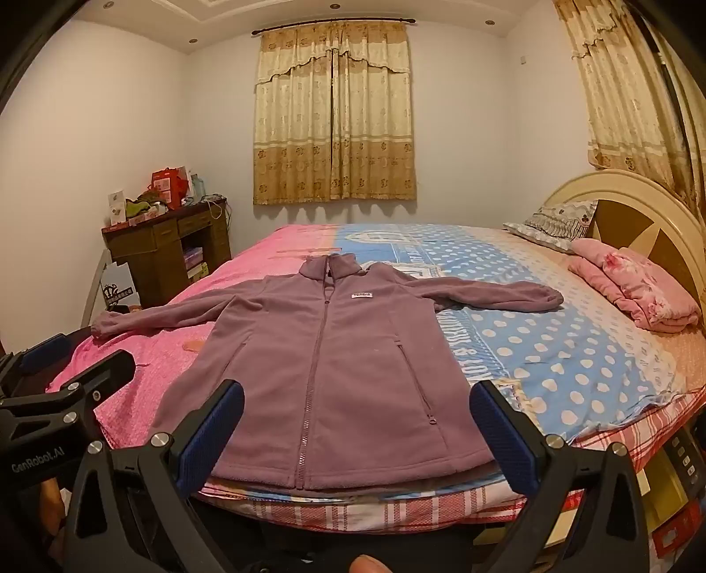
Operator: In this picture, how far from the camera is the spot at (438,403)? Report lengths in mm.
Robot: 335
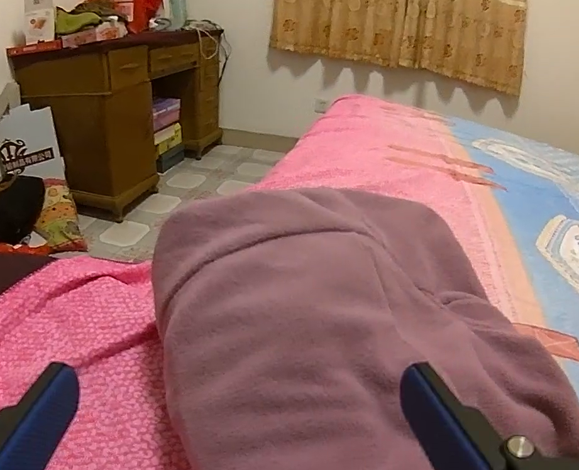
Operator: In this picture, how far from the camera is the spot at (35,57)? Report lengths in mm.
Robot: 1136
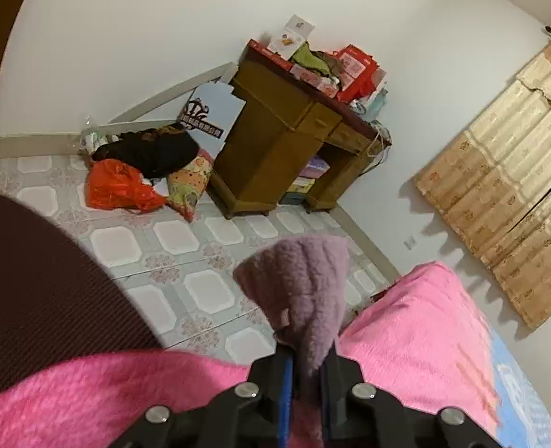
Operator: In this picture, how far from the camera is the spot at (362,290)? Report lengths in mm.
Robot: 1638
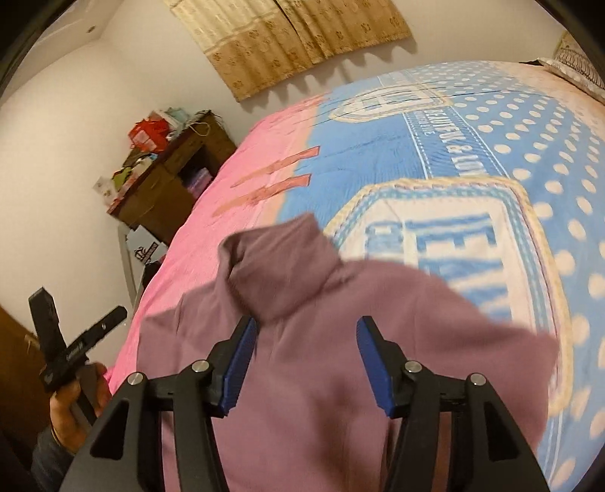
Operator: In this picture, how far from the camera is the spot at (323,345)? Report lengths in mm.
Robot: 203
